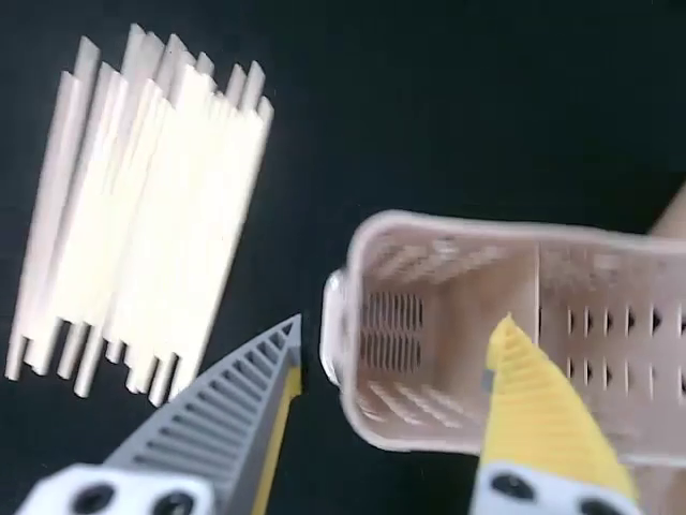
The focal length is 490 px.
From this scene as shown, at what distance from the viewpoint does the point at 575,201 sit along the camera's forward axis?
337mm

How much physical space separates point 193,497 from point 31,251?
0.942 ft

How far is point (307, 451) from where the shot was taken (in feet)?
0.988

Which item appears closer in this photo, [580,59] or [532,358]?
[532,358]

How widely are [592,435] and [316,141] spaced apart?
0.881ft

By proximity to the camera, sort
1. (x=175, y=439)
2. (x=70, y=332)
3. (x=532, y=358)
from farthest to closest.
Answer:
1. (x=70, y=332)
2. (x=532, y=358)
3. (x=175, y=439)

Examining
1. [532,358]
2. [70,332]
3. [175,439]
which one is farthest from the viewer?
[70,332]

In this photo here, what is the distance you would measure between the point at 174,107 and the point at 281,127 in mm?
72

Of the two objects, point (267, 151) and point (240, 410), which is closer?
point (240, 410)

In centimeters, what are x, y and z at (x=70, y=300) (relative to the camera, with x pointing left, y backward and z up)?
(16.1, -30.1, -3.1)

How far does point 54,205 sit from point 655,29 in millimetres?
436

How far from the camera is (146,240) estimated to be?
1.014ft

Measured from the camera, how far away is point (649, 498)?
30.9 centimetres

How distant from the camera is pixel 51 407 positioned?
0.962ft

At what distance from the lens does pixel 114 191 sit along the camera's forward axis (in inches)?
12.33

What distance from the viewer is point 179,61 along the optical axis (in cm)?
32.9

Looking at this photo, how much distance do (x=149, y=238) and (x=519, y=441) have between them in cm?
27.0

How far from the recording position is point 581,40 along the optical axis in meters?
0.351

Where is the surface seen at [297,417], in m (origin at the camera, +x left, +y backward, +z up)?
(0.021, -0.303, -0.104)

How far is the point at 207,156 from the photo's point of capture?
321mm

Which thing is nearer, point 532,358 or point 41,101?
point 532,358

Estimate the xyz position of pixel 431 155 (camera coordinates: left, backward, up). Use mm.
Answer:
(-69, -334, 65)

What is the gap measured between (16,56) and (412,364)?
328mm
